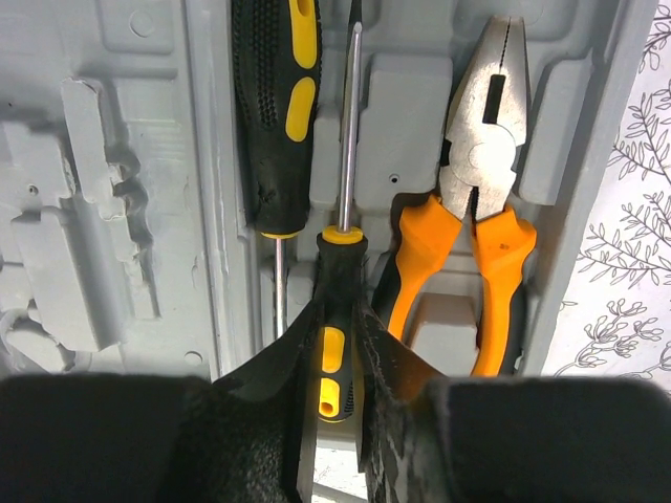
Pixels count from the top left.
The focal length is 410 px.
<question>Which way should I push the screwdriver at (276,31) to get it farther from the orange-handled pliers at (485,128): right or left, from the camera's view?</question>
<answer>Left.</answer>
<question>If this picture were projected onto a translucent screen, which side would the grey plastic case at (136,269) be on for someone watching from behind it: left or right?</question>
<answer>Right.</answer>
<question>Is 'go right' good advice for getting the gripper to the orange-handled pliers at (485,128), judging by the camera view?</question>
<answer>Yes.</answer>
